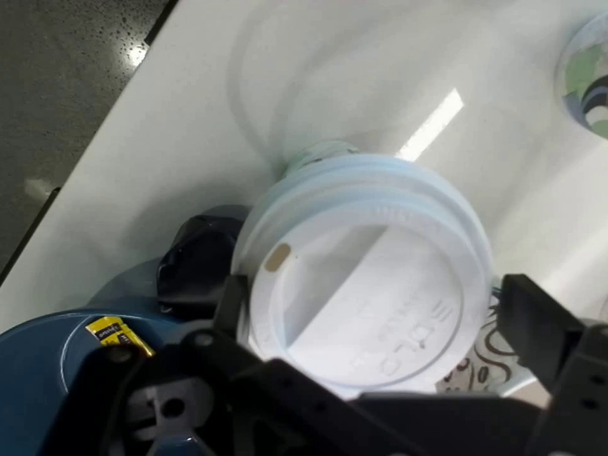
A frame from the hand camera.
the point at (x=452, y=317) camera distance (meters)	0.154
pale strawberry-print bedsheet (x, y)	not in frame
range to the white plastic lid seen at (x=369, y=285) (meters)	0.146
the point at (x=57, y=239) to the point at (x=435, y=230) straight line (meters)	0.225
